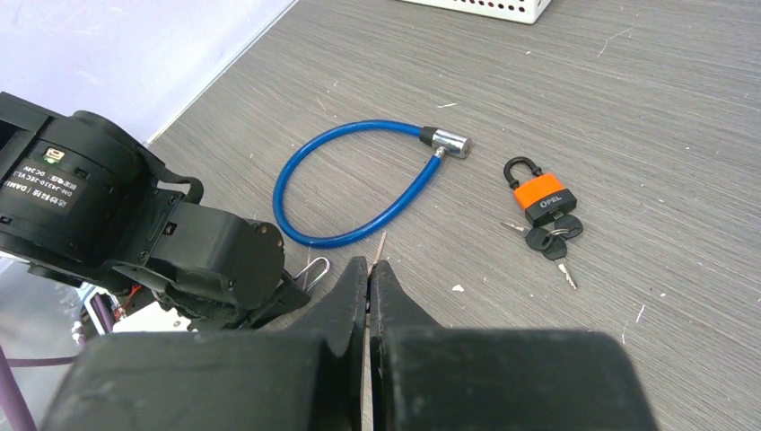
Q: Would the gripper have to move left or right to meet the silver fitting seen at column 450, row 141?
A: right
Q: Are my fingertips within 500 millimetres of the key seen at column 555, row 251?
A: yes
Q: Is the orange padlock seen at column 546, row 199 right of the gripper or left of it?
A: right
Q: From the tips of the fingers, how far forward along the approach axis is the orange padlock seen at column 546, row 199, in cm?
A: 16.9
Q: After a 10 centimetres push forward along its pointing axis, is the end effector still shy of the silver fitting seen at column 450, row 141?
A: yes
